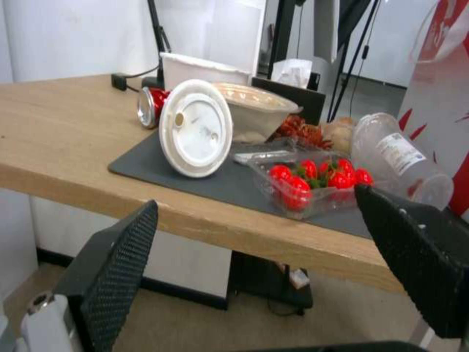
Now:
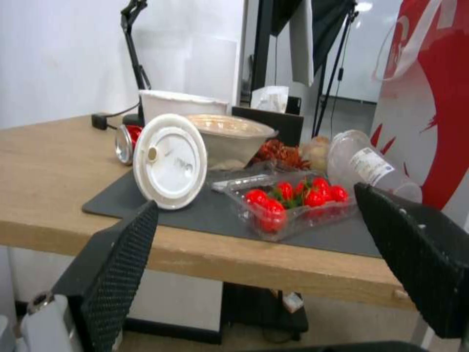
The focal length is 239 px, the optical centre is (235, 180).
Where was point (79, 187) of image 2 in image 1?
[103, 146]
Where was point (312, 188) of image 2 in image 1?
[337, 170]
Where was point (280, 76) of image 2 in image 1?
[302, 49]
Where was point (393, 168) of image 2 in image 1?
[424, 157]
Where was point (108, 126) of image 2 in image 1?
[127, 87]
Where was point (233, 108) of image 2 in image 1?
[253, 79]
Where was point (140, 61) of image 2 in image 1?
[161, 22]
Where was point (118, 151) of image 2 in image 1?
[140, 113]
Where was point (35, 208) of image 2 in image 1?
[64, 163]
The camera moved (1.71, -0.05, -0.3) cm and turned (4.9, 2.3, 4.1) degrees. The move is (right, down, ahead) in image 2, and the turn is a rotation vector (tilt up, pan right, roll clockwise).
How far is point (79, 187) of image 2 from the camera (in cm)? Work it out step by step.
Match in image 1: (103, 146)
Lens distortion: small, but non-square pixels can throw off triangulation
Estimated depth ≈ 31.1 cm
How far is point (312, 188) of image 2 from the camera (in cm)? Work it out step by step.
Match in image 1: (337, 170)
Lens distortion: small
Corrected for the turn = (337, 170) rotated by (-4.9, -2.3, -4.1) degrees = (326, 184)
Disparity in x = 326 - 312 = 14 px
Pixels from centre = 326 - 235 = 91 px
Depth = (focal length * move right - pixels from centre * move ahead) / disparity = (239 * 1.71 - 91 * (-0.3)) / 14 = (408.69 - (-27.3)) / 14 = 435.99 / 14 = 31.1 cm
